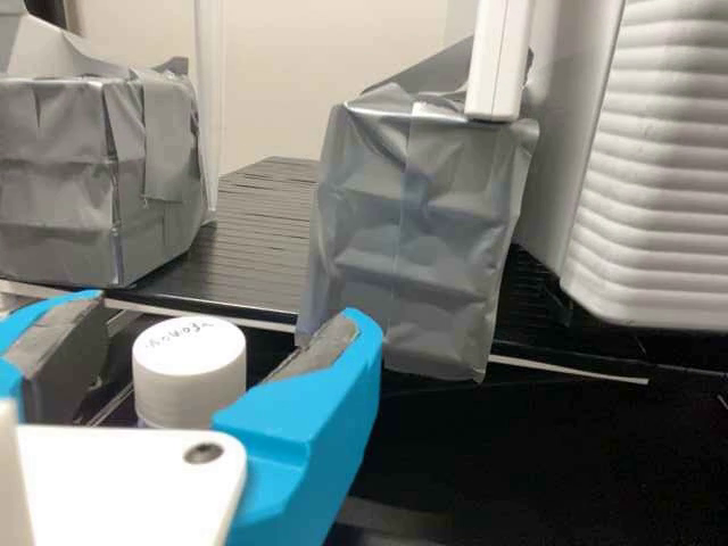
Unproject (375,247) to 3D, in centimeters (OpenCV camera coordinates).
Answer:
(0.6, -1.2, 22.3)

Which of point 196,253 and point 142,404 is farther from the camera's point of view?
point 196,253

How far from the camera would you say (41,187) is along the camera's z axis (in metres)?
0.269

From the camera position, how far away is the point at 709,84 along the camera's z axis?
6.42 inches

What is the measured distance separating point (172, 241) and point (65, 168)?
0.256 ft

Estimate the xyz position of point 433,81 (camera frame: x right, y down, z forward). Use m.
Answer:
(0.036, -0.098, 0.253)

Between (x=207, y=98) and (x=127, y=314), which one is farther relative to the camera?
(x=127, y=314)

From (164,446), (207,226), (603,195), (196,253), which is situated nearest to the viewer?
(164,446)

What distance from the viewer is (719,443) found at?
389 mm

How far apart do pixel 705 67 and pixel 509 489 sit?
0.278m

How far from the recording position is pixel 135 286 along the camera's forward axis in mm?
295

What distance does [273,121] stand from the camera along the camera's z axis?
0.852m

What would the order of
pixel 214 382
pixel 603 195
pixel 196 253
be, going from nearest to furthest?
pixel 214 382, pixel 603 195, pixel 196 253

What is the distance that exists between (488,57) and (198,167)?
0.236 meters

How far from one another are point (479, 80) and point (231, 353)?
0.444 ft

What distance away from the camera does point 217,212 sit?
1.488ft

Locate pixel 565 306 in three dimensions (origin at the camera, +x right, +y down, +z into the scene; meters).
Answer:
(0.094, 0.015, 0.231)

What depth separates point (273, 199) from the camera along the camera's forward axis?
1.672 feet

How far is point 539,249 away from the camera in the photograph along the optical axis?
9.87 inches

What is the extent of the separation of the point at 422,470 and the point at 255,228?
232mm

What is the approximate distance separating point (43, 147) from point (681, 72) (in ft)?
0.940

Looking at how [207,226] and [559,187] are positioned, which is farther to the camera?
[207,226]

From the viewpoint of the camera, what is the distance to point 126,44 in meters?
0.863
